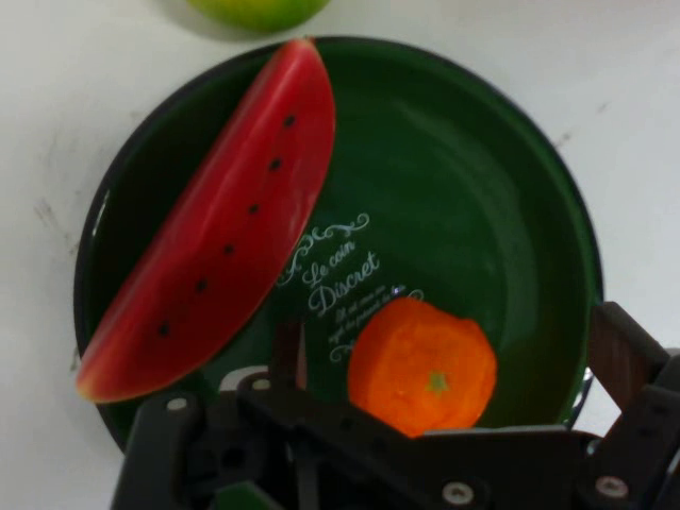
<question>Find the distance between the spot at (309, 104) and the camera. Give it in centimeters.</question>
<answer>24.3 centimeters or so.</answer>
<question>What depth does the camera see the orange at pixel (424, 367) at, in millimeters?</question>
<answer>250 millimeters from the camera.</answer>
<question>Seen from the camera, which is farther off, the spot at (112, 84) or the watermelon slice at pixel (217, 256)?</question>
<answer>The spot at (112, 84) is farther.</answer>
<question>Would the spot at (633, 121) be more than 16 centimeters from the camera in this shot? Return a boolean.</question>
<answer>True</answer>
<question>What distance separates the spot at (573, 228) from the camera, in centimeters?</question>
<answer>It's 27.1 centimeters away.</answer>
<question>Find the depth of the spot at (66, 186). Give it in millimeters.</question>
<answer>It's about 312 millimeters away.</answer>
